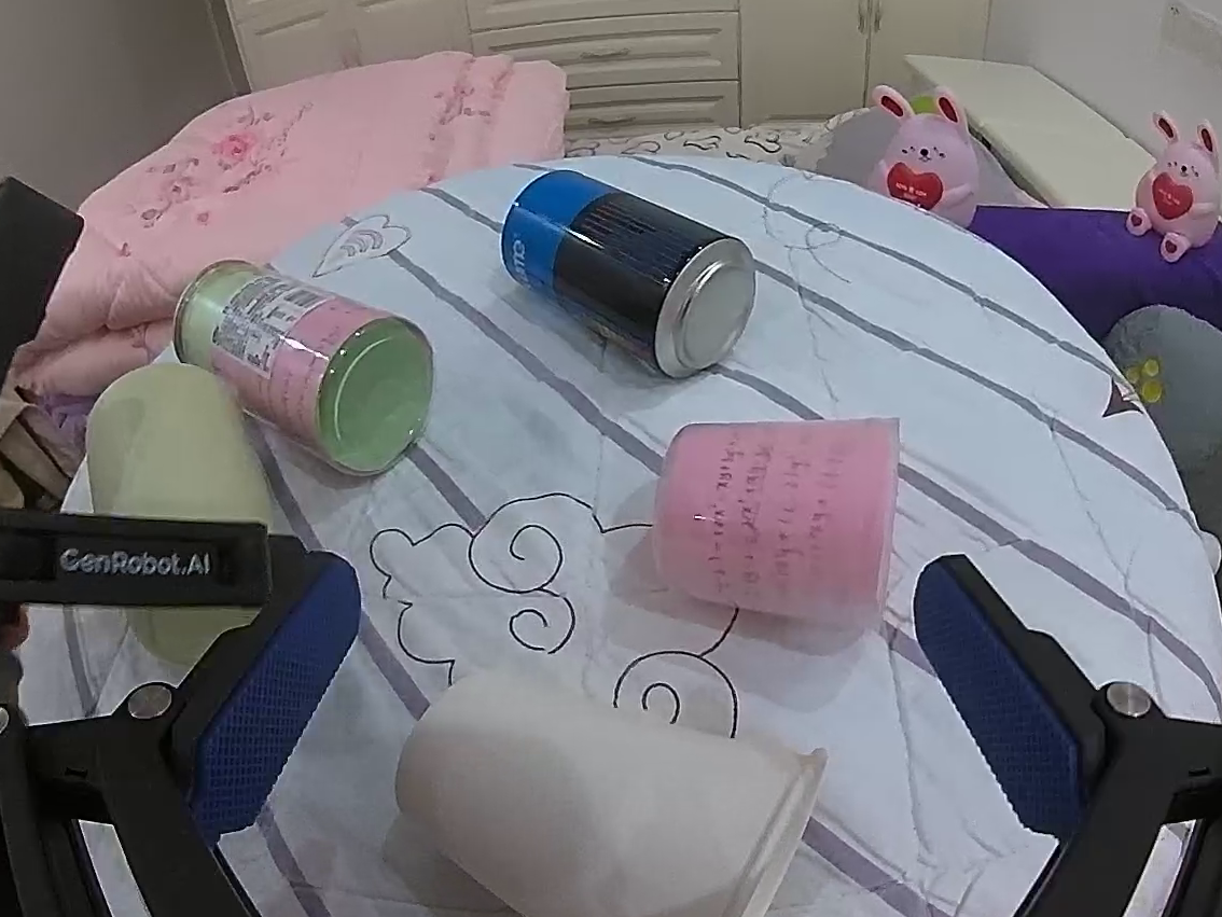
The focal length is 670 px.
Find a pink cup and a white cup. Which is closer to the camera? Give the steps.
Pink cup: pixel (781, 513), depth ≈ 17.3 cm
White cup: pixel (614, 820), depth ≈ 10.5 cm
Compare the depths: 10.5 < 17.3
Answer: white cup
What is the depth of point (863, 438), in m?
0.18
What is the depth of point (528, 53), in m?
1.78
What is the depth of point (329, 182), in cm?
90.9
